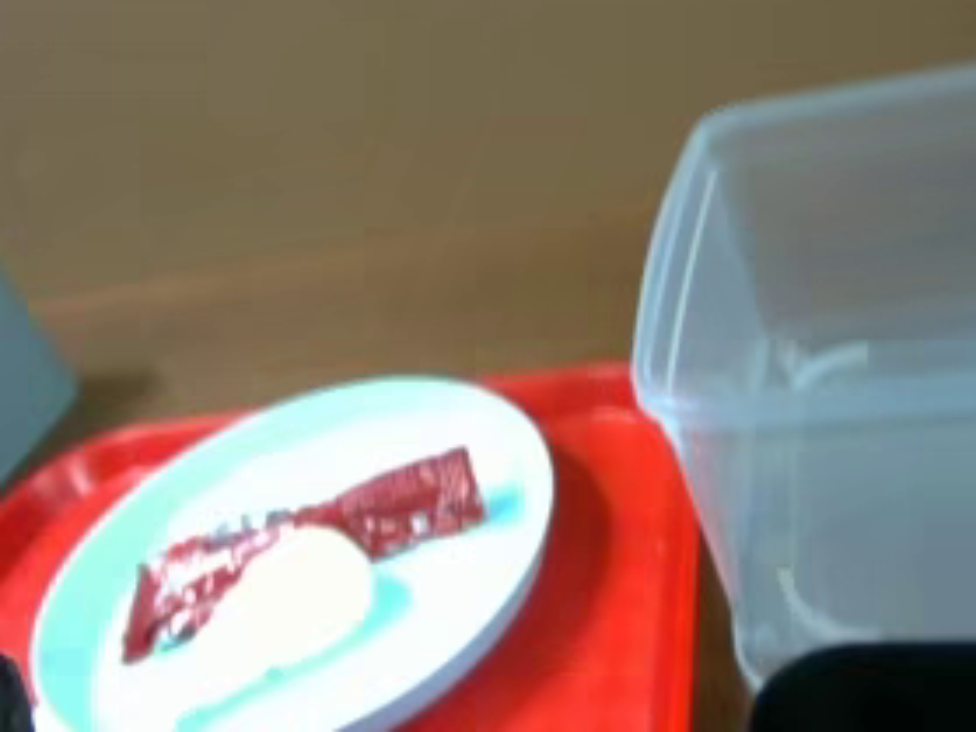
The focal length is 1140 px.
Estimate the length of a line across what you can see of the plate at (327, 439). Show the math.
Physical size ≈ 17.8 cm
Opposite edges: (51, 709), (548, 460)
Size in pixels = √((548 - 51)² + (709 - 460)²) = 556 px
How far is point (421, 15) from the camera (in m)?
0.594
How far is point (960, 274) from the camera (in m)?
0.420
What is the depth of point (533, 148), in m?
0.623
